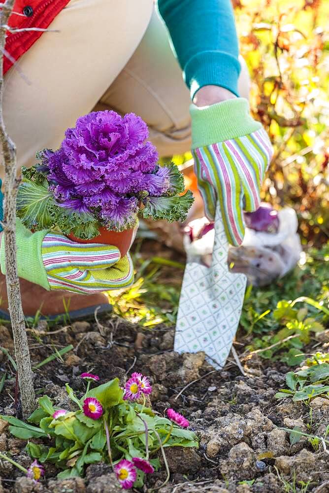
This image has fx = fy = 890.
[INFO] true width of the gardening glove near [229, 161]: 101 mm
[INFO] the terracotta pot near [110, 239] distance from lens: 1083 mm
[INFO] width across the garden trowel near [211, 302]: 86 mm
